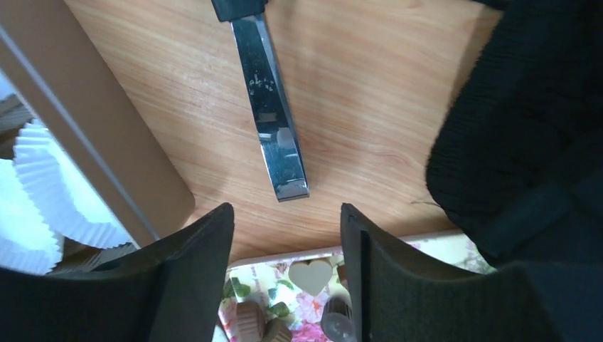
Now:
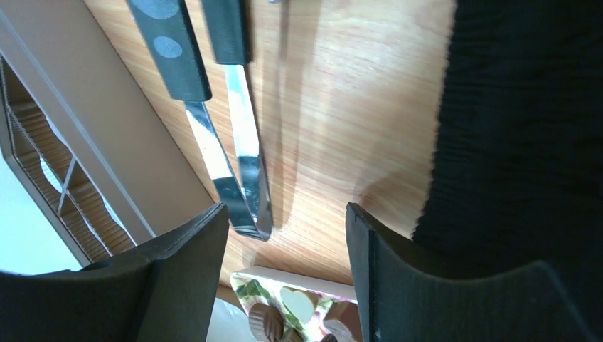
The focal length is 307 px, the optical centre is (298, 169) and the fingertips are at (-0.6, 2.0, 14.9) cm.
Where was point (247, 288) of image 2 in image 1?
[224, 291]
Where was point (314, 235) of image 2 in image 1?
[332, 203]
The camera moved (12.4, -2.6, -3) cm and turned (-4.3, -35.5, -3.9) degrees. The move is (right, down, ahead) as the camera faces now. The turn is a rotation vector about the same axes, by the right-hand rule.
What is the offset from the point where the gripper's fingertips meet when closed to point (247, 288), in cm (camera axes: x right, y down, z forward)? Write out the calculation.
In image 1: (224, 291)
Lens distortion: small
Corrected for the turn = (224, 291) rotated by (4.3, 35.5, 3.9) degrees = (413, 270)
Shift in x = 413 − 247 = 166 px
Pixels from centre = 413 − 298 = 115 px
Depth = (focal length × move right − pixels from centre × move ahead) ÷ shift = (307 × 12.4 − 115 × (-3)) ÷ 166 = (3806.8 − (-345)) ÷ 166 = 4151.8 ÷ 166 = 25.0 cm
Right of the camera = (x − centre x) × depth ÷ focal length = (247 − 298) × 25.0 ÷ 307 = -4.2 cm
Down from the camera = (y − centre y) × depth ÷ focal length = (288 − 169) × 25.0 ÷ 307 = 9.7 cm
From the fingertips = (right, down, depth) − fingertips = (-4.2, 9.7, 25.0) − (-0.6, 2.0, 14.9) = (-3.6, 7.7, 10.1) cm
If I closed now, would that point be between the fingertips? no
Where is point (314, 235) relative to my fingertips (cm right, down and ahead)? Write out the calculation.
In image 1: (332, 203)
Lens distortion: small
Corrected for the turn = (332, 203) rotated by (4.3, 35.5, 3.9) degrees = (568, 197)
Shift in x = 568 − 314 = 254 px
Pixels from centre = 568 − 298 = 270 px
Depth = (focal length × move right − pixels from centre × move ahead) ÷ shift = (307 × 12.4 − 270 × (-3)) ÷ 254 = (3806.8 − (-810)) ÷ 254 = 4616.8 ÷ 254 = 18.2 cm
Right of the camera = (x − centre x) × depth ÷ focal length = (314 − 298) × 18.2 ÷ 307 = 0.9 cm
Down from the camera = (y − centre y) × depth ÷ focal length = (235 − 169) × 18.2 ÷ 307 = 3.9 cm
From the fingertips = (right, down, depth) − fingertips = (0.9, 3.9, 18.2) − (-0.6, 2.0, 14.9) = (1.5, 1.9, 3.3) cm
If I closed now, would that point be between the fingertips? no
